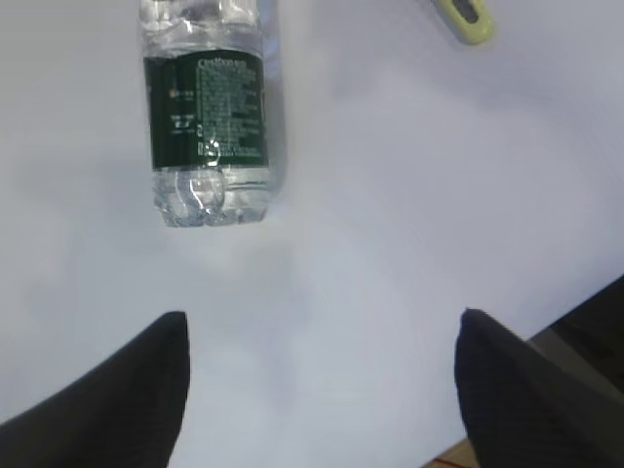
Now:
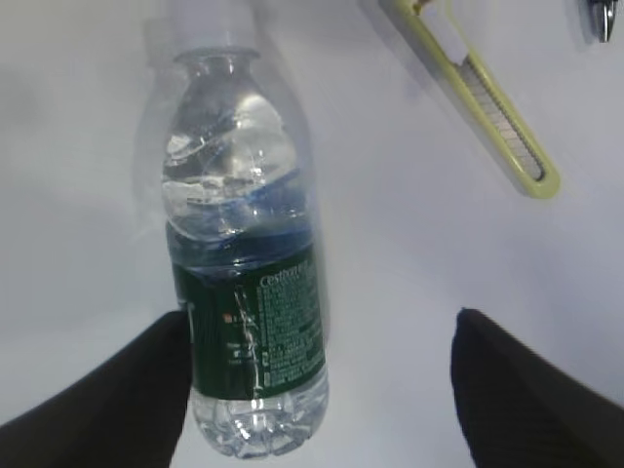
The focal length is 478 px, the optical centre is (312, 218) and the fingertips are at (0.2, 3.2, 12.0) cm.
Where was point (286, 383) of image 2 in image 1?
[217, 157]
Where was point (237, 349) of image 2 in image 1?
[178, 120]
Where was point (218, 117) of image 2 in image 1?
out of view
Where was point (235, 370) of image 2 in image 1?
[176, 139]
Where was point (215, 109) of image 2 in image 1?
out of view
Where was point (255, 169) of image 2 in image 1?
out of view
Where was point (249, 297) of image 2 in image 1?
[188, 76]
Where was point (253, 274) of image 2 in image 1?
[192, 56]
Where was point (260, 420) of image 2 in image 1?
[196, 187]
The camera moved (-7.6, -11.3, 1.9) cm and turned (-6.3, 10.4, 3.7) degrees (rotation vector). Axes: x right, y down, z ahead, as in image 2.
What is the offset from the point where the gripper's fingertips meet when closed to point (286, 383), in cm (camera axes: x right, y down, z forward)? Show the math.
In image 1: (217, 157)
Lens distortion: small
Corrected for the turn = (217, 157) rotated by (6.3, -10.4, -3.7) degrees = (113, 107)
Shift in y = 107 - 383 = -276 px
Pixels from centre = 107 - 218 = -111 px
Depth = (focal length * move down - pixels from centre * move ahead) / shift = (478 * (-11.3) - (-111) * 1.9) / (-276) = (-5401.4 - (-210.9)) / (-276) = -5190.5 / (-276) = 18.8 cm
Right of the camera = (x - centre x) * depth / focal length = (286 - 312) * 18.8 / 478 = -1.0 cm
Down from the camera = (y - centre y) * depth / focal length = (383 - 218) * 18.8 / 478 = 6.5 cm
Offset = (right, down, depth) - fingertips = (-1.0, 6.5, 18.8) - (0.2, 3.2, 12.0) = (-1.2, 3.3, 6.8) cm
Is that point where the fingertips would close? no
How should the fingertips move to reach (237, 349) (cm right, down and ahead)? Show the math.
In image 1: (178, 120)
Lens distortion: small
Corrected for the turn = (178, 120) rotated by (6.3, -10.4, -3.7) degrees = (64, 67)
Shift in y = 67 - 349 = -282 px
Pixels from centre = 67 - 218 = -151 px
Depth = (focal length * move down - pixels from centre * move ahead) / shift = (478 * (-11.3) - (-151) * 1.9) / (-282) = (-5401.4 - (-286.9)) / (-282) = -5114.5 / (-282) = 18.1 cm
Right of the camera = (x - centre x) * depth / focal length = (237 - 312) * 18.1 / 478 = -2.8 cm
Down from the camera = (y - centre y) * depth / focal length = (349 - 218) * 18.1 / 478 = 5.0 cm
Offset = (right, down, depth) - fingertips = (-2.8, 5.0, 18.1) - (0.2, 3.2, 12.0) = (-3.0, 1.8, 6.1) cm
Is that point where the fingertips would close? no
